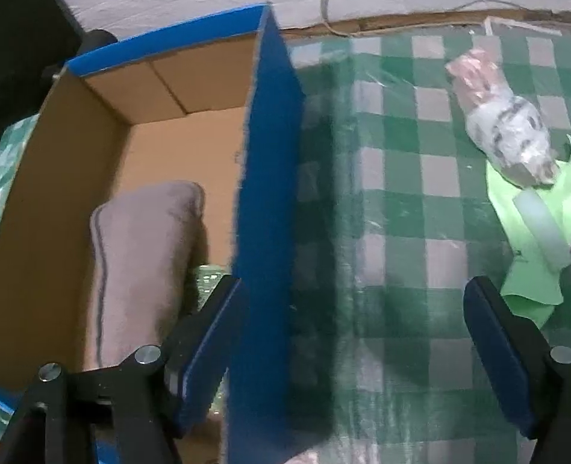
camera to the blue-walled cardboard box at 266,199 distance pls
8.6 inches

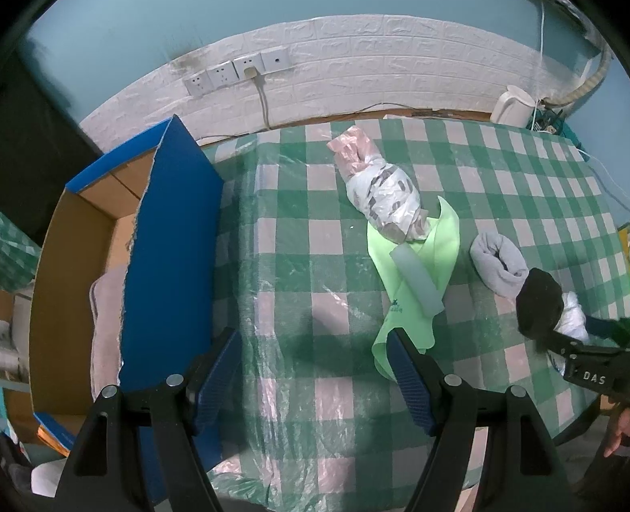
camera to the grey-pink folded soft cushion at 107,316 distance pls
7.3 inches

